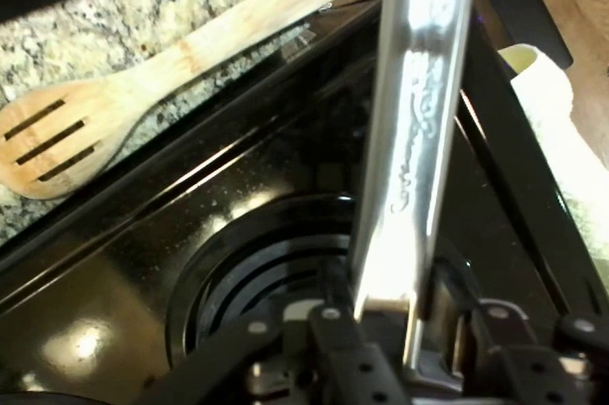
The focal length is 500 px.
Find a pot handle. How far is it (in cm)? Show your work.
Pixel: (414, 132)
Edges: (363, 171), (445, 182)
Span in the image = sqrt((445 - 363)^2 + (182 - 171)^2) = 83 px
True span: about 2.4 cm
Depth = focal length * true span / span in the image = 500 * 2.4 / 83 = 14.5 cm
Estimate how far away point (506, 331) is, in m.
0.118
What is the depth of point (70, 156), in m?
0.295
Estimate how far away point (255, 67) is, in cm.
29.0
